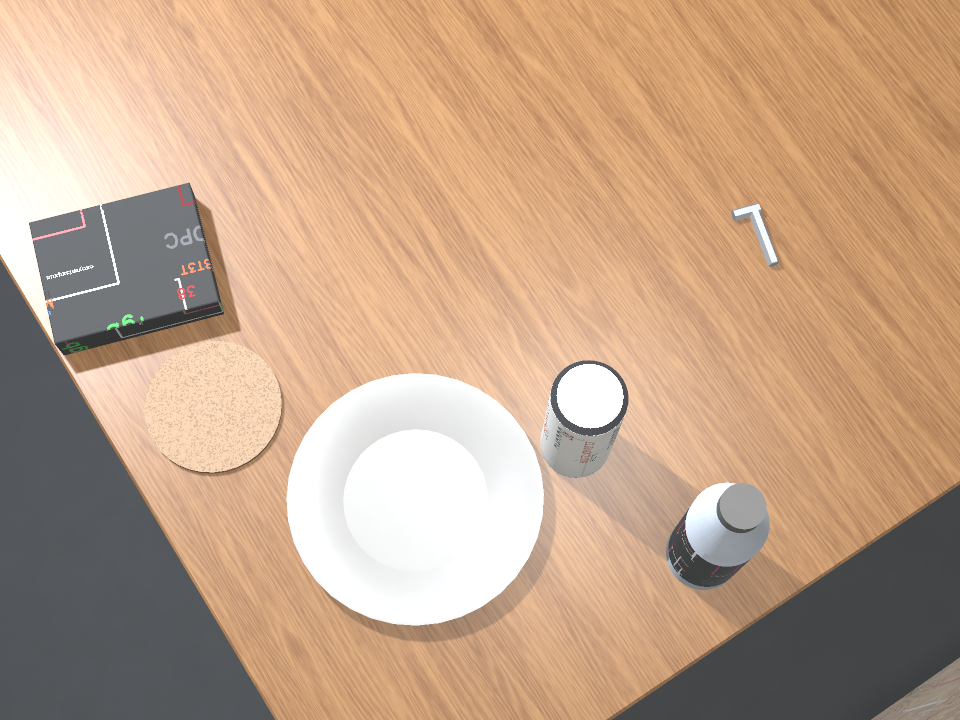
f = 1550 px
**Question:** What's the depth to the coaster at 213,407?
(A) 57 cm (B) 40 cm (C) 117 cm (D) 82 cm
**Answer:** C

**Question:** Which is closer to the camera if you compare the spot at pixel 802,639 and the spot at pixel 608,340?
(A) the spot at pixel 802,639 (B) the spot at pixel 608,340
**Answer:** B

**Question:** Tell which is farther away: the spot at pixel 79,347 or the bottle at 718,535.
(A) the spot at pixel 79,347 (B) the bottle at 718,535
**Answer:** A

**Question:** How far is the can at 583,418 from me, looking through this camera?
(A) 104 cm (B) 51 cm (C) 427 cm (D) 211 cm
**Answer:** A

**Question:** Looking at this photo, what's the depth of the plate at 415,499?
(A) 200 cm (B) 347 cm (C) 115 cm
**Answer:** C

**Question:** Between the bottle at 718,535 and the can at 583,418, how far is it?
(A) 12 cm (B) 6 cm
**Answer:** A

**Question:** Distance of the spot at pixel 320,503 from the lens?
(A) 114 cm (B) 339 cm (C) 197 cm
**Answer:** A

